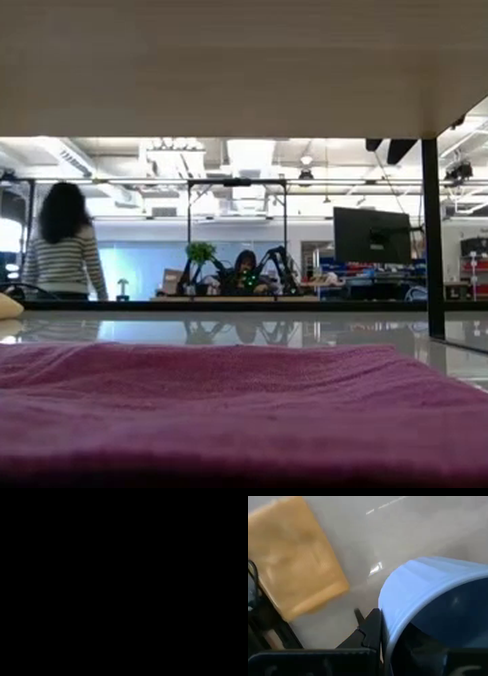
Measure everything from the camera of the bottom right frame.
Q1. Roughly how far is pixel (405,552) from the folded yellow cloth located at (286,561) in the actual scene? Give it in inches. A rough figure will do.
A1. About 10 inches.

Q2. ok so pixel (344,638) and pixel (313,571), which one is further away from the camera in this shot
A2. Looks like pixel (344,638).

Q3. Tell me how far into the scene the folded yellow cloth located at (286,561) sits, measured from the camera. Give it in inches. A rough figure will do.
A3. Somewhere near 12 inches.

Q4. Could you estimate how far pixel (421,540) is from the camera? Give it in inches. A rough figure will do.
A4. Looks like 15 inches.

Q5. In this image, is pixel (405,552) over 20 inches away from the camera?
A5. No

Q6. Tell me the distance between the camera and pixel (377,594). Give it in inches. A rough figure will do.
A6. Roughly 15 inches from the viewpoint.

